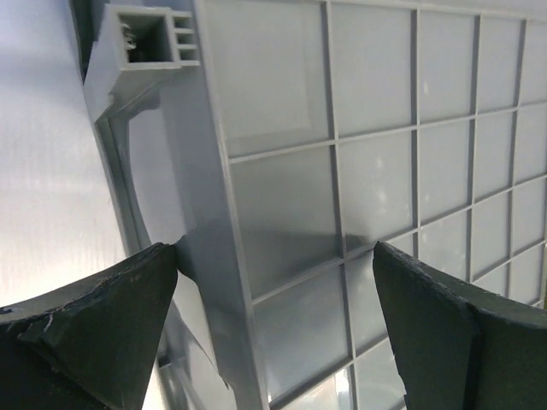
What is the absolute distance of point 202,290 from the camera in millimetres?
136

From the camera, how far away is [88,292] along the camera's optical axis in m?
0.09

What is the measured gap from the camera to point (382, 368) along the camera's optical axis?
169mm

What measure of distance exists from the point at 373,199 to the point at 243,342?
0.08 metres

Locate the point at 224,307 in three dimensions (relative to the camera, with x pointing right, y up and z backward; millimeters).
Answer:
(-18, -36, -122)

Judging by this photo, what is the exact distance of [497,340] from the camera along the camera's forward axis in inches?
2.53

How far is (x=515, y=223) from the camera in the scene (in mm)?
225

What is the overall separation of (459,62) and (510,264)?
0.484 feet

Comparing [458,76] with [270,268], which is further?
[458,76]

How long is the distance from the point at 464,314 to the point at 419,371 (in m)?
0.04

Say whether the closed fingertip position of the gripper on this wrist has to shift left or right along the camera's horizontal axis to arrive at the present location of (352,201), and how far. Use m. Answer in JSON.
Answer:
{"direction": "right", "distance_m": 0.033}

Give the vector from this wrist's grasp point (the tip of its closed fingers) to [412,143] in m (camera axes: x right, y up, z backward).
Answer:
(0.065, 0.049, -0.008)

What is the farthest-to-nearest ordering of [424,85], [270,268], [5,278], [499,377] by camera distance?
[5,278]
[424,85]
[270,268]
[499,377]

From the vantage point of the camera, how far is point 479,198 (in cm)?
19.6

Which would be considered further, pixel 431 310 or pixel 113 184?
pixel 113 184

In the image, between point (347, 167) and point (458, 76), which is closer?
point (347, 167)

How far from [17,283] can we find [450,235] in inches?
10.62

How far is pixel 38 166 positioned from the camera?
0.699 feet

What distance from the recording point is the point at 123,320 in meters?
0.10

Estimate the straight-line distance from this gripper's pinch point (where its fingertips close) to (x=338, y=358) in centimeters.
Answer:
5.9

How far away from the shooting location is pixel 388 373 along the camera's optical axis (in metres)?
0.17

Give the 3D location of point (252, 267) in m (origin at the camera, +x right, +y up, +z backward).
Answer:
(-0.008, -0.021, -0.121)

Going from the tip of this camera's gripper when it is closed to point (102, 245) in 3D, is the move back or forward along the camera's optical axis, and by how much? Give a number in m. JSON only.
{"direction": "forward", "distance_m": 0.090}

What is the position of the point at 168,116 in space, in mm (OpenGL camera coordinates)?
(-37, 32, -118)

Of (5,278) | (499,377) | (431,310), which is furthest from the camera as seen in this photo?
(5,278)

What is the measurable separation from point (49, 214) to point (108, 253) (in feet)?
0.15

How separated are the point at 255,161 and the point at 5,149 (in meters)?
0.18
